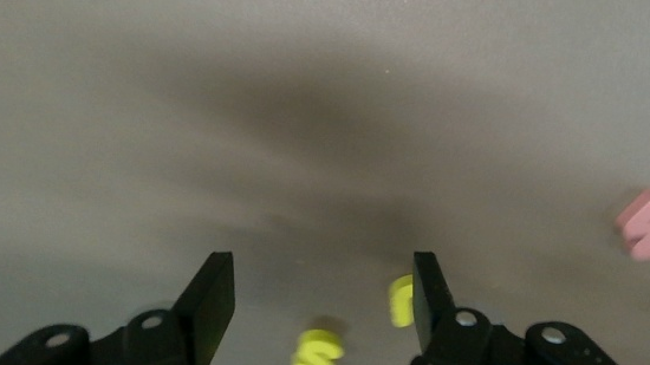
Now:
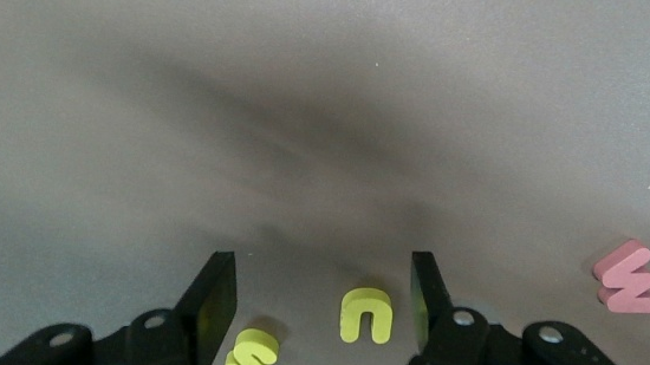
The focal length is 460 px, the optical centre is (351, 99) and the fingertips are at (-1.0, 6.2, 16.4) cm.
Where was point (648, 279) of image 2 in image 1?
out of view
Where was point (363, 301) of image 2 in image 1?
[408, 287]
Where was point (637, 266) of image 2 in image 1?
out of view
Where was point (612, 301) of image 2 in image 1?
[636, 251]
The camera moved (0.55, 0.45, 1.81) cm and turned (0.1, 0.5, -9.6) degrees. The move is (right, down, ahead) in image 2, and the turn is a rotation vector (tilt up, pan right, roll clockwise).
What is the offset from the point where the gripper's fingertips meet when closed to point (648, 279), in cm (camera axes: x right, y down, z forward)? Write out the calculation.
Same point in image 1: out of view, so can't triangulate
Estimated depth ~ 20.7 cm
Right of the camera ~ 13.6 cm
Down from the camera ~ 8.2 cm
From the fingertips = (right, down, depth) - fingertips = (13.6, 8.2, 20.7) - (-1.0, 6.2, 16.4) = (14.6, 2.0, 4.3) cm
Between the fingers? no
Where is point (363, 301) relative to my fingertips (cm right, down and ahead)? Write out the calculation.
Same point in image 1: (408, 287)
Lens distortion: small
Corrected for the turn = (408, 287) rotated by (-0.1, -0.5, 9.6) degrees = (372, 294)
Disparity in x = 372 - 363 = 9 px, too small to triangulate
Estimated depth ~ 20.4 cm
Right of the camera = (x - centre x) * depth / focal length = (363 - 351) * 20.4 / 460 = 0.5 cm
Down from the camera = (y - centre y) * depth / focal length = (301 - 99) * 20.4 / 460 = 9.0 cm
From the fingertips = (right, down, depth) - fingertips = (0.5, 9.0, 20.4) - (-1.0, 6.2, 16.4) = (1.5, 2.8, 4.0) cm
Between the fingers? no
